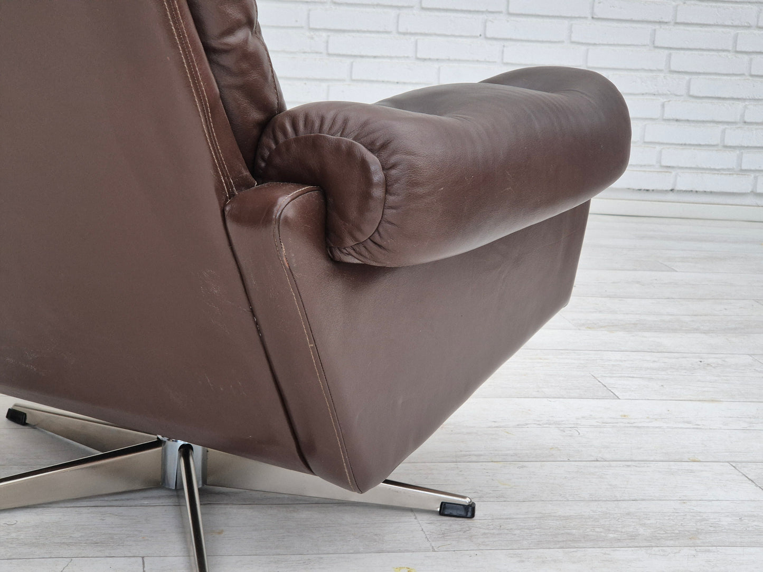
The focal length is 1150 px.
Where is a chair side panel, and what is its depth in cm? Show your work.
Location: (387, 326)
Edge pixels: (262, 339), (567, 299)
Span in pixels = √((567 - 262)² + (339 - 299)²) = 308 px
True span ≈ 43.5 cm
Depth = focal length · true span / span in pixels = 1150 · 43.5 / 308 = 162.4 cm
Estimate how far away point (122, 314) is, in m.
1.61
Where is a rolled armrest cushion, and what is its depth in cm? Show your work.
Location: (451, 162)
Edge pixels: (258, 177), (628, 134)
Span in pixels = √((628 - 258)² + (177 - 134)²) = 372 px
True span ≈ 49.2 cm
Depth = focal length · true span / span in pixels = 1150 · 49.2 / 372 = 152.1 cm
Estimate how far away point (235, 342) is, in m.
1.56
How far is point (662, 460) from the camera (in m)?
2.33
